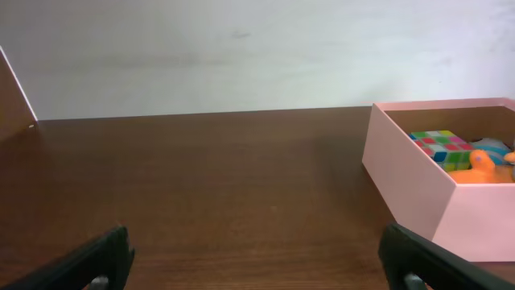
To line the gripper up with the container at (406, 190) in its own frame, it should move 162 mm right and 96 mm down.
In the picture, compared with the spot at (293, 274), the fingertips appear higher.
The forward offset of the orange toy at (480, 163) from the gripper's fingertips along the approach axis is 183 mm.
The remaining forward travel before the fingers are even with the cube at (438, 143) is 246 mm.
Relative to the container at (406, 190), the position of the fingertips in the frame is lower.
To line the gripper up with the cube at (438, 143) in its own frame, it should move 245 mm right and 80 mm down.
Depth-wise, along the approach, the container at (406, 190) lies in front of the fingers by 162 mm.
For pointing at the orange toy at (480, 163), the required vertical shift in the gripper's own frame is down.
